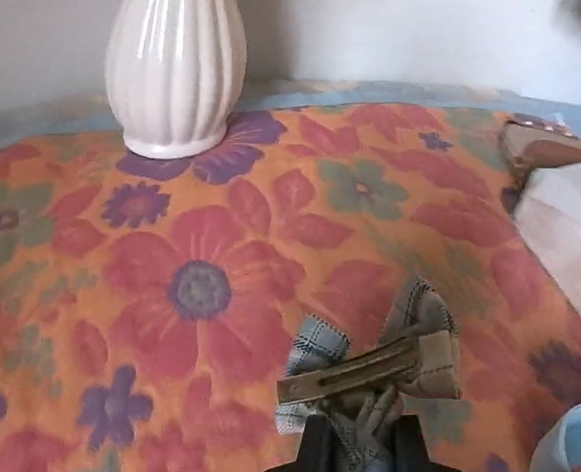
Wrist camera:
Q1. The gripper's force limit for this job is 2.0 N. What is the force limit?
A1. 2.0 N

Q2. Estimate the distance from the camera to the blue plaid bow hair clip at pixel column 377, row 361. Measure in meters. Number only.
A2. 0.120

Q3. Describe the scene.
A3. A dark gripper at the bottom holds a piece of grey-blue checked fabric with a tan strip across it, above an orange floral tablecloth. A white ribbed vase stands at the back left, and a whitish item and a light blue object are partly visible at the right edge.

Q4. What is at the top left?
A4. It is a white, vertically ribbed vase.

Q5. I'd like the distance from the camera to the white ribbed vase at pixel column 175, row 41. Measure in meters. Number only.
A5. 0.242

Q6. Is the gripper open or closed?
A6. Nearly closed, on some fabric

